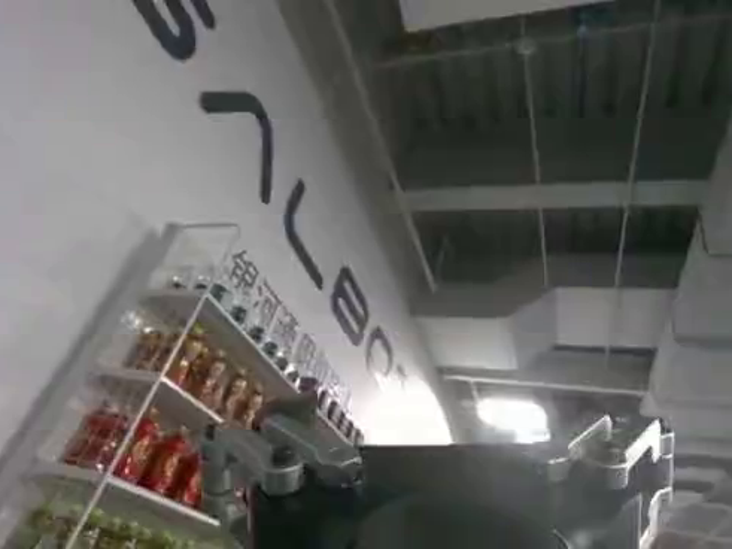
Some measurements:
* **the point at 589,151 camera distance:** 389 cm.
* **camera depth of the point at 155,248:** 210 cm.
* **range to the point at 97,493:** 146 cm.
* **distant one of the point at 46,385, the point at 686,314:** The point at 686,314.
